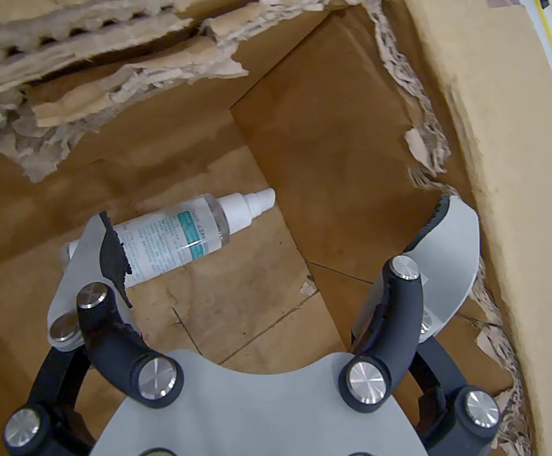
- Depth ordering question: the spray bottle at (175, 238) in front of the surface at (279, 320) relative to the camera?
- Yes
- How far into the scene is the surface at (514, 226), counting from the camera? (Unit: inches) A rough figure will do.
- 5 inches
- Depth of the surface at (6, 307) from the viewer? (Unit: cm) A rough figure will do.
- 17 centimeters
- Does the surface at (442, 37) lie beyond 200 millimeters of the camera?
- No
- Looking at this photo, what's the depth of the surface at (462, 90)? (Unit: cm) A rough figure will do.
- 10 centimeters
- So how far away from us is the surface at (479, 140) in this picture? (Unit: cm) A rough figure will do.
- 10 centimeters
